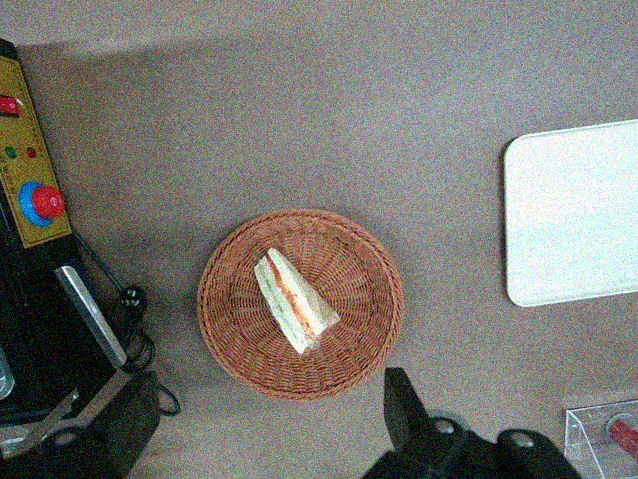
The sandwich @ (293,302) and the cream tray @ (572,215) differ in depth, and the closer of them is the sandwich.
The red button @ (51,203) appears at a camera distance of 0.486 m.
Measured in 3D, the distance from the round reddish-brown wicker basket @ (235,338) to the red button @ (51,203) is 0.306 m.
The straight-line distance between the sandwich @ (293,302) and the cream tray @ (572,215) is 0.441 m.
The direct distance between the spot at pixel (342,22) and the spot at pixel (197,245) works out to 0.373 m.
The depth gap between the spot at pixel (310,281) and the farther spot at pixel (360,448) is 0.103 m.
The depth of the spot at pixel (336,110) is 0.539 m.
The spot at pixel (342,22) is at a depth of 0.514 m.
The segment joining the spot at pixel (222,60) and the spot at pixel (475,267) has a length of 0.476 m.
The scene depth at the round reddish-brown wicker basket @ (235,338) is 0.590 m.
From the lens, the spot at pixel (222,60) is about 0.520 m away.
